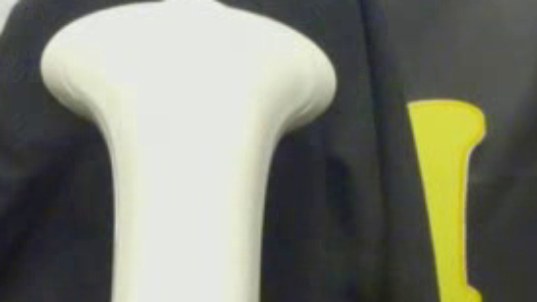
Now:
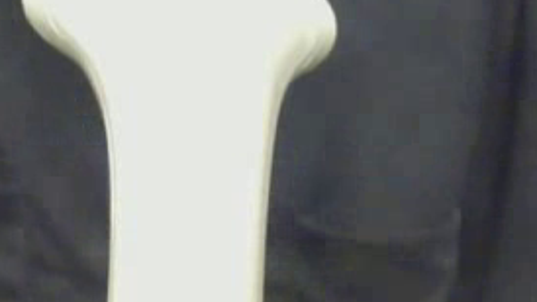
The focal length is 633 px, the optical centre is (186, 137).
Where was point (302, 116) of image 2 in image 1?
out of view
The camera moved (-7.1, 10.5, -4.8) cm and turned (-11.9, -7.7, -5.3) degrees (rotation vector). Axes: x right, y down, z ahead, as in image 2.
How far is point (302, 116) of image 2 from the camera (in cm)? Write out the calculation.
Match in image 1: out of view, so can't triangulate
Depth by eye ≈ 33.9 cm
